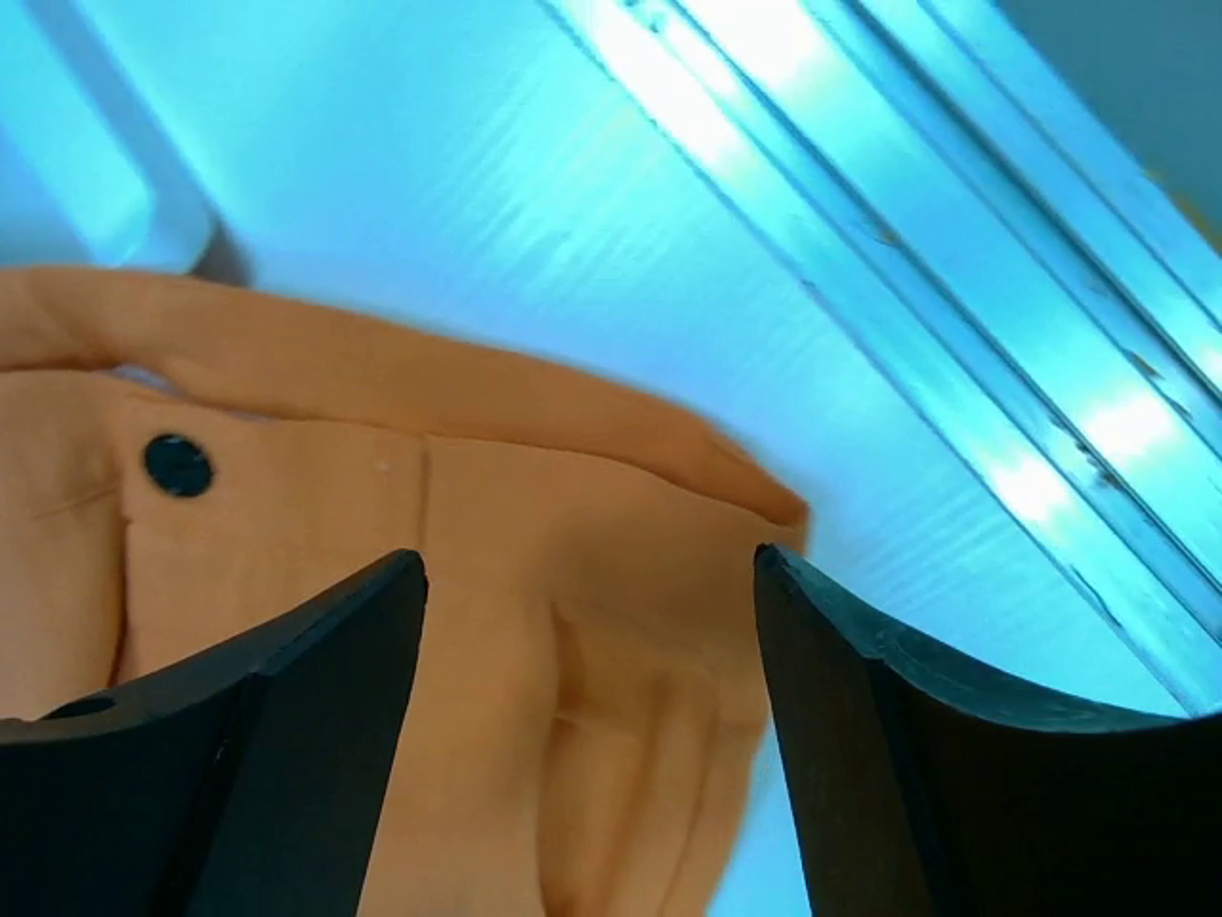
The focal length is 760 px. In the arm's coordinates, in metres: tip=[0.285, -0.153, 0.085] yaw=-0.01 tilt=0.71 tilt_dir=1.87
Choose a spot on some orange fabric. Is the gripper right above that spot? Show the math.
Orange fabric: pixel (587, 715)
Going straight down, the gripper lands at: (645, 497)
Gap right in the image ≈ -0.019 m
Gap up in the image ≈ -0.067 m
Image right, in the arm's axes = (cos(yaw), sin(yaw)) = (cos(-0.01), sin(-0.01)) = (1.000, -0.010)
Image up, in the arm's axes = (-sin(yaw), cos(yaw)) = (0.010, 1.000)
Move = gap right × image right + gap up × image up = -0.019 × (1.000, -0.010) + (-0.067) × (0.010, 1.000) = (-0.020, -0.067) m
New position = tip + move = (0.285, -0.153) + (-0.020, -0.067) = (0.265, -0.220) m
Length of the move = √((-0.020)² + (-0.067)²) = 0.070 m
Lined up (within 0.02 m)? 0.070 ≥ 0.02, so no
